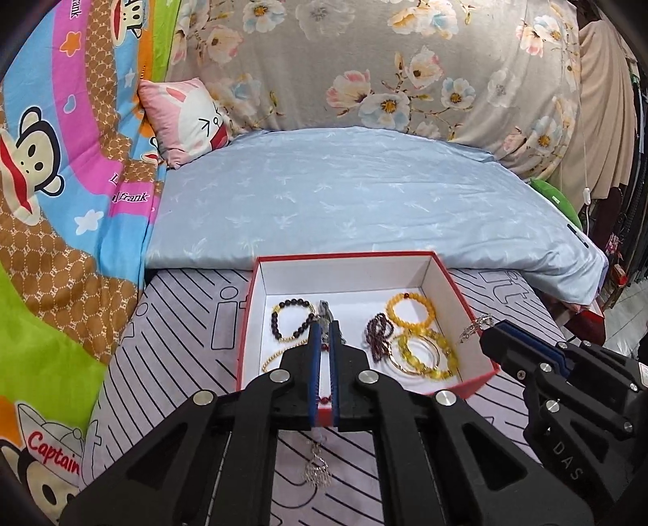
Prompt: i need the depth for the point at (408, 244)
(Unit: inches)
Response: About 14.5in

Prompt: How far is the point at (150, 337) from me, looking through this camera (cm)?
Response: About 25.7cm

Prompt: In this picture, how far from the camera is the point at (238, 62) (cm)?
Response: About 70.3cm

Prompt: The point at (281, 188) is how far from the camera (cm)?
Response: About 51.6cm

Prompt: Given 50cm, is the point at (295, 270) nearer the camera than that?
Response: Yes

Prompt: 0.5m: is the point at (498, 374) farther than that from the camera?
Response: No

